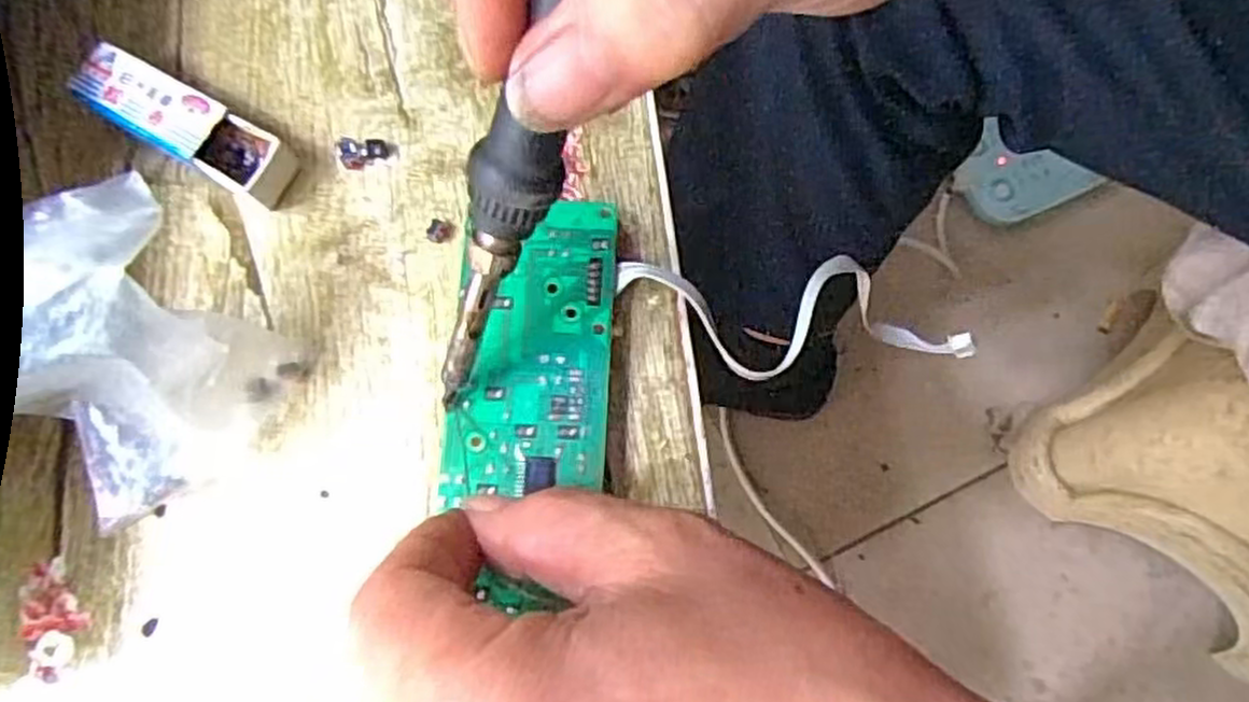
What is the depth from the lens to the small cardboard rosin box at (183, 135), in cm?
26.1
